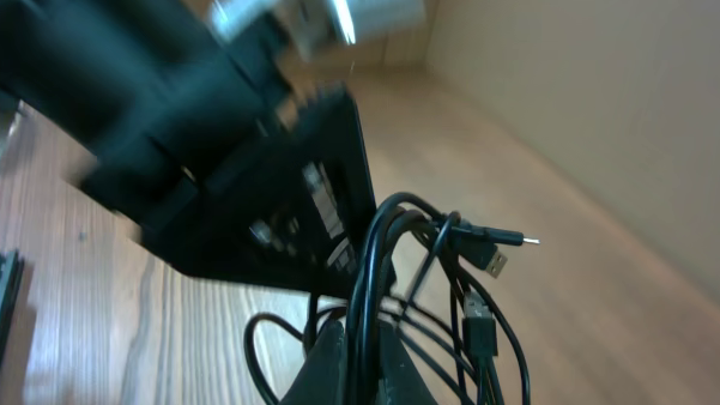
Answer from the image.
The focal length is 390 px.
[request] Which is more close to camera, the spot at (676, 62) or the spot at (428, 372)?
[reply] spot at (428, 372)
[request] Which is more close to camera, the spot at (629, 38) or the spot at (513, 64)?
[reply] spot at (629, 38)
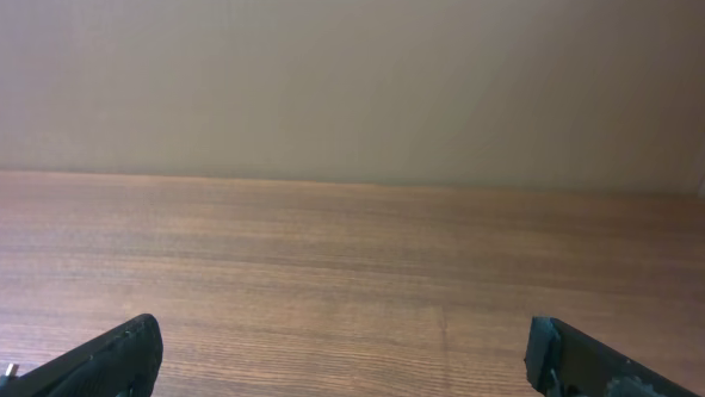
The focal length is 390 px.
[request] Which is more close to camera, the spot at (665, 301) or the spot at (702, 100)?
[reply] spot at (665, 301)
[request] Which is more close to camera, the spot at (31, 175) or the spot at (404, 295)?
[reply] spot at (404, 295)
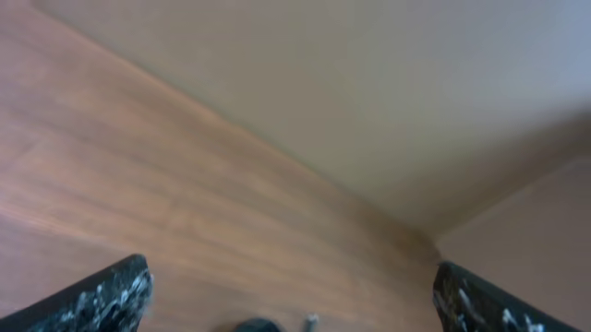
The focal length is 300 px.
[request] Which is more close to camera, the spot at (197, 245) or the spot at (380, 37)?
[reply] spot at (197, 245)
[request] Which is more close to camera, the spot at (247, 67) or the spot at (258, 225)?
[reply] spot at (258, 225)
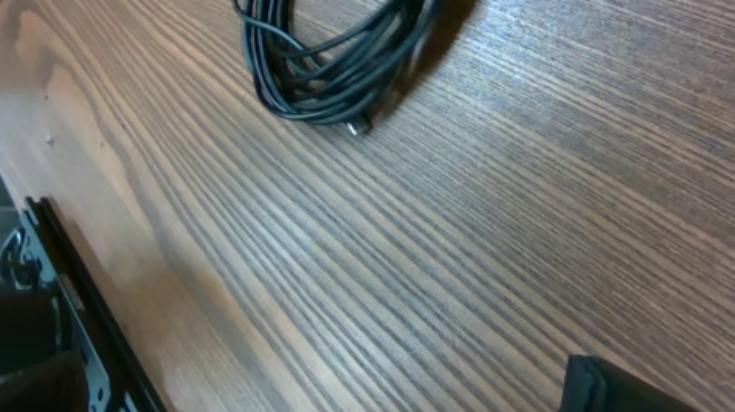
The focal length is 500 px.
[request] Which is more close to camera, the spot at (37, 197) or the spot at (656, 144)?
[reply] spot at (656, 144)
